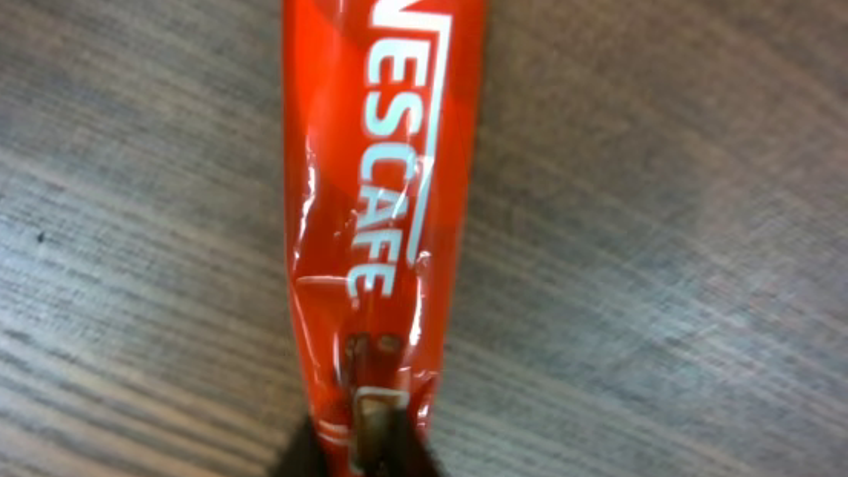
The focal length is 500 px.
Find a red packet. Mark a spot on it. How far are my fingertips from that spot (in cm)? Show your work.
Where the fingertips would meet: pixel (353, 441), depth ~ 9.5 cm
Red packet: pixel (382, 43), depth ~ 7.0 cm
Forward = object depth - fingertip depth = 7.0 - 9.5 = -2.5 cm
Right of the fingertips ~ 0.4 cm
Down from the fingertips ~ -6.5 cm
Total distance = sqrt(forward**2 + right**2 + down**2) = sqrt((-2.5)**2 + 0.4**2 + (-6.5)**2) = 7.0 cm
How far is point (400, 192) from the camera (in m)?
0.075
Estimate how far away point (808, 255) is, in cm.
9.4
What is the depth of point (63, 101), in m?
0.078
